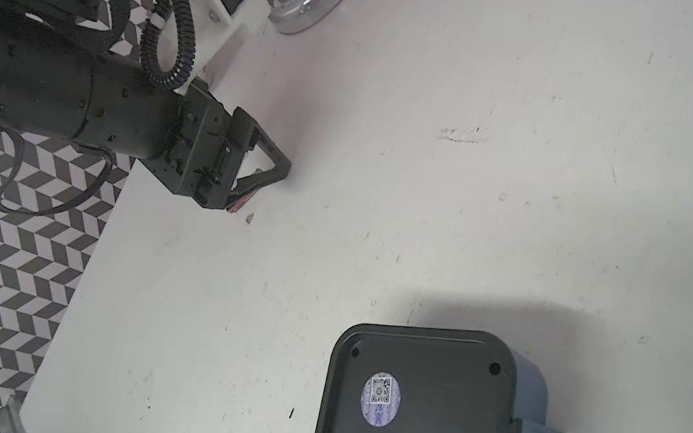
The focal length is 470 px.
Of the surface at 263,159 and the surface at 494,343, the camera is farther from the surface at 263,159.
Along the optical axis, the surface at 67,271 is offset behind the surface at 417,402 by 43 centimeters.
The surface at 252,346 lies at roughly 32 centimeters from the camera.
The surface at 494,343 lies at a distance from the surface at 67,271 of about 63 centimeters.
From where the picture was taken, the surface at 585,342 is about 20 centimeters away.
